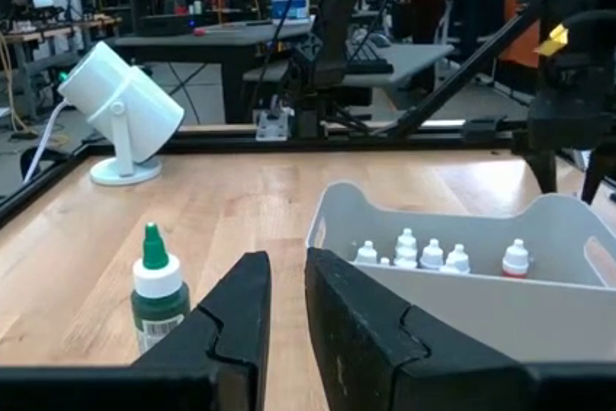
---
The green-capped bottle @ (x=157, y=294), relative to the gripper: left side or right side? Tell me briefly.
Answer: Left, as far as I can tell.
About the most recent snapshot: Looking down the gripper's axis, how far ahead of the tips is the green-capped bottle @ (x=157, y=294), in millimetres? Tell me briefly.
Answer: 131 millimeters in the pointing direction.
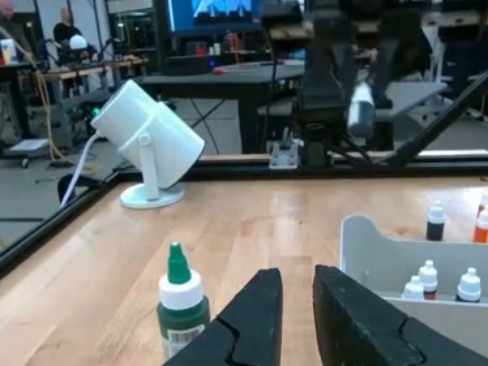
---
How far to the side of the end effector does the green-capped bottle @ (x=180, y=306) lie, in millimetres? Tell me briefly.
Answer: About 56 millimeters to the left.
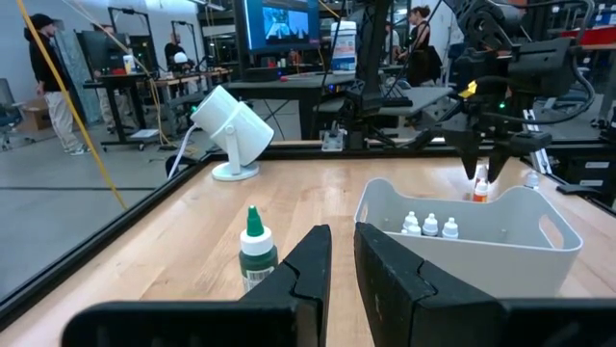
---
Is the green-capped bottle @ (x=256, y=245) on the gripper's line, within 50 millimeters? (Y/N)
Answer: N
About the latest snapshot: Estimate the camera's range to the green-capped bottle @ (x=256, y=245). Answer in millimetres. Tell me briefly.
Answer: 259 millimeters from the camera.
